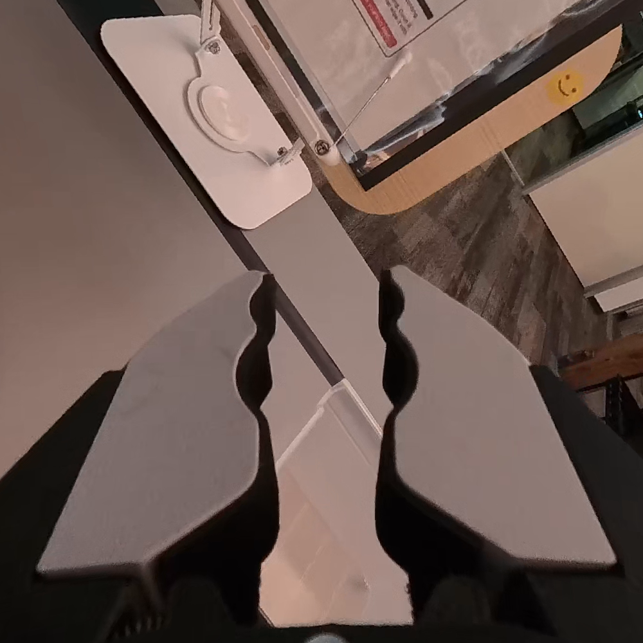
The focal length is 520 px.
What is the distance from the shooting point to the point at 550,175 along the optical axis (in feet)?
12.16

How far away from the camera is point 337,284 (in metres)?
0.58

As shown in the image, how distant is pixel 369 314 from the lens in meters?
0.61

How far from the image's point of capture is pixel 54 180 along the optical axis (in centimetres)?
38.3

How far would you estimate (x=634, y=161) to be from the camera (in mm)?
3449

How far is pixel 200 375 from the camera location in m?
0.09

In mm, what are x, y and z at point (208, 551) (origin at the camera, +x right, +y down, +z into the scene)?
(-15, 30, 69)

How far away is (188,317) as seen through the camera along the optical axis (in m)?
0.11

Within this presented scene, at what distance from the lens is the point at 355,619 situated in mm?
443

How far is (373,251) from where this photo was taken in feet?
6.68

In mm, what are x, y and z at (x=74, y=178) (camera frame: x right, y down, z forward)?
(-187, -110, 395)

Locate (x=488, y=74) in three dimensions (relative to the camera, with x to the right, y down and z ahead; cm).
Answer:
(12.3, -18.1, 37.1)
